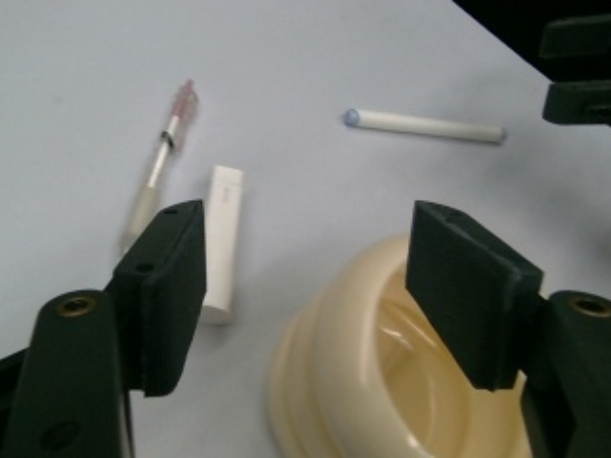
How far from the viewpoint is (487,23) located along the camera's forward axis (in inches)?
19.98

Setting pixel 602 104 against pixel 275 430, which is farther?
pixel 602 104

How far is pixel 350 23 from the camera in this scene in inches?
15.17

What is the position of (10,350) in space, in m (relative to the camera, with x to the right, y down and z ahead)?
(-0.134, 0.055, 0.179)

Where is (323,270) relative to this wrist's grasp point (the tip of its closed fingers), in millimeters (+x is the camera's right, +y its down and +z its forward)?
(8, 17, 139)

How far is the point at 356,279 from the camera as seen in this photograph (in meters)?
0.144

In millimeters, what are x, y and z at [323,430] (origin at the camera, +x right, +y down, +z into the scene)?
(6, 69, 143)

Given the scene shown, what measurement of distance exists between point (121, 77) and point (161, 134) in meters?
0.061

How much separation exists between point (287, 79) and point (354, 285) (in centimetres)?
22.8

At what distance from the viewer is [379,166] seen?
308mm

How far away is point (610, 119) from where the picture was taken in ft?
0.788

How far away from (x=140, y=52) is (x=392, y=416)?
285 mm

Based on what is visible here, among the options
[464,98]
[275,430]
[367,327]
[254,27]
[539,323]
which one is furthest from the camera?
[464,98]

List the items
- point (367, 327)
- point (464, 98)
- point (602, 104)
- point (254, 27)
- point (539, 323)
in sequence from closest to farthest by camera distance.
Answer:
point (539, 323), point (367, 327), point (602, 104), point (254, 27), point (464, 98)

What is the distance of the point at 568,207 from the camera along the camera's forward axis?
0.357 metres

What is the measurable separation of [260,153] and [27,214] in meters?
0.143

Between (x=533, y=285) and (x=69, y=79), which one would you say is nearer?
(x=533, y=285)

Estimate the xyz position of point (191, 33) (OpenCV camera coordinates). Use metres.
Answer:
(-0.088, -0.151, 0.314)

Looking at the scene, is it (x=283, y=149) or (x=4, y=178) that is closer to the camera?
(x=4, y=178)

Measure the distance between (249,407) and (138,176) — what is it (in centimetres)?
14.5

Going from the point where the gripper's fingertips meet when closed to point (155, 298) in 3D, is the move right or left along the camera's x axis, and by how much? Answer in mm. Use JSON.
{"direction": "left", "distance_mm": 29}

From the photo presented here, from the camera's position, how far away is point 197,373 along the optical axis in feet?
0.660

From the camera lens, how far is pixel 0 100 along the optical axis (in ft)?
0.775

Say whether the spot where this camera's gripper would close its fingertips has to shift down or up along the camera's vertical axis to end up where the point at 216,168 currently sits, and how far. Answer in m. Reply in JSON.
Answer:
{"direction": "up", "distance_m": 0.043}

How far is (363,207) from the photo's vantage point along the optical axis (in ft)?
0.938

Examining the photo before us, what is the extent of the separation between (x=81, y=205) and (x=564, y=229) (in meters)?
0.351

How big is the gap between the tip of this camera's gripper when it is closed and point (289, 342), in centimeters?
9.4
